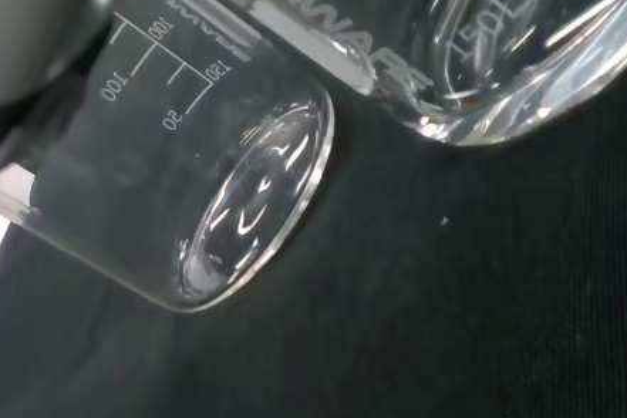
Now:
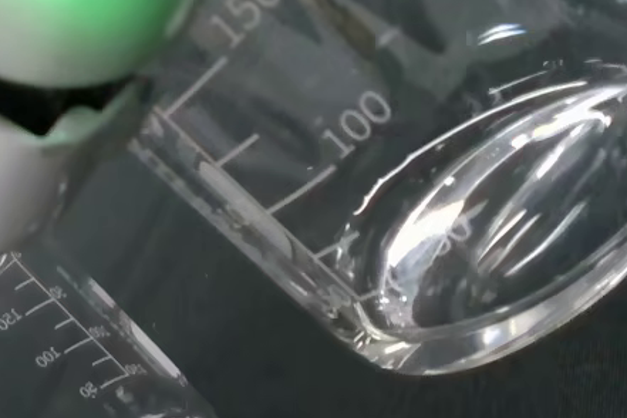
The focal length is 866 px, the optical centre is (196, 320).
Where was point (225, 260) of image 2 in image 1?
out of view
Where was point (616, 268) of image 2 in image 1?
out of view
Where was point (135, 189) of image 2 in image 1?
out of view
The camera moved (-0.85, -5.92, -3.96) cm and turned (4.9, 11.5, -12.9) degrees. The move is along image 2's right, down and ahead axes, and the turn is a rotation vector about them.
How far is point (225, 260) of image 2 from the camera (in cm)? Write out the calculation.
Same point in image 1: out of view, so can't triangulate
Estimated depth ≈ 31.9 cm
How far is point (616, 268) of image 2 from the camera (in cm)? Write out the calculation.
Same point in image 1: out of view, so can't triangulate
Estimated depth ≈ 19.1 cm
